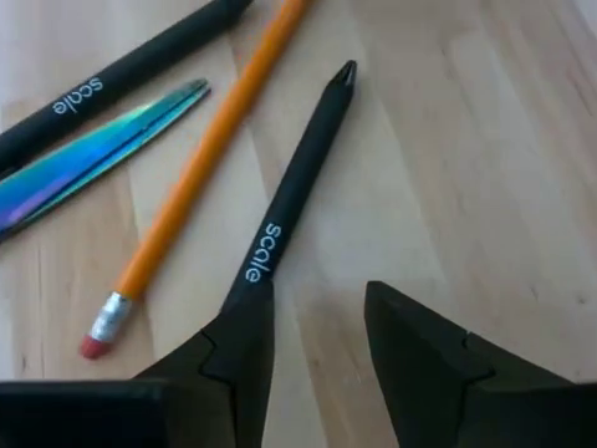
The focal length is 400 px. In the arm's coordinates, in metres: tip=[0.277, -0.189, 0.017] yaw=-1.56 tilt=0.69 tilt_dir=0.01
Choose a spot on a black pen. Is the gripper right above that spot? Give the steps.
Black pen: pixel (300, 174)
Spot straight below the gripper: (318, 304)
Offset right in the image ≈ -0.006 m
Offset up in the image ≈ 0.038 m
Image right, in the arm's axes = (cos(yaw), sin(yaw)) = (cos(-1.56), sin(-1.56)) = (0.011, -1.000)
Image up, in the arm's axes = (-sin(yaw), cos(yaw)) = (1.000, 0.011)
Move = offset right × image right + offset up × image up = -0.006 × (0.011, -1.000) + 0.038 × (1.000, 0.011) = (0.038, 0.006) m
New position = tip + move = (0.277, -0.189) + (0.038, 0.006) = (0.315, -0.183) m
Length of the move = √(0.038² + 0.006²) = 0.038 m
Lined up (within 0.02 m)? 0.038 ≥ 0.02, so no
